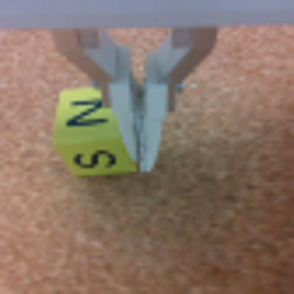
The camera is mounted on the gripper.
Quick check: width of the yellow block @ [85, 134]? 3.9 cm
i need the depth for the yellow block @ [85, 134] 21.8 cm
